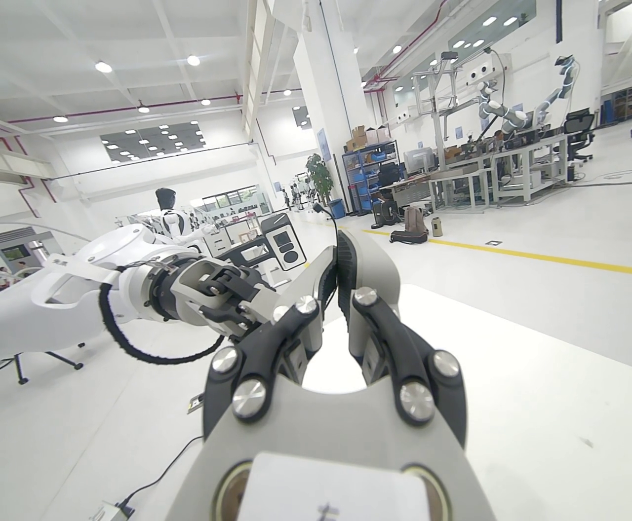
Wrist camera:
Comparing the point at x=394, y=85 and the point at x=511, y=231, the more distant object is the point at x=394, y=85.
The depth of the point at x=333, y=11 is 14.0 feet.
The point at x=394, y=85 and the point at x=333, y=11 are 8.9 feet apart.
Taking the point at x=485, y=109 as the reference, the point at x=390, y=37 is farther away by 8.6 feet.
The direct distance between the point at x=518, y=405 and the point at x=485, y=109 works out to 12.2 feet.
The point at x=313, y=82 lies at roughly 14.8 feet from the camera.
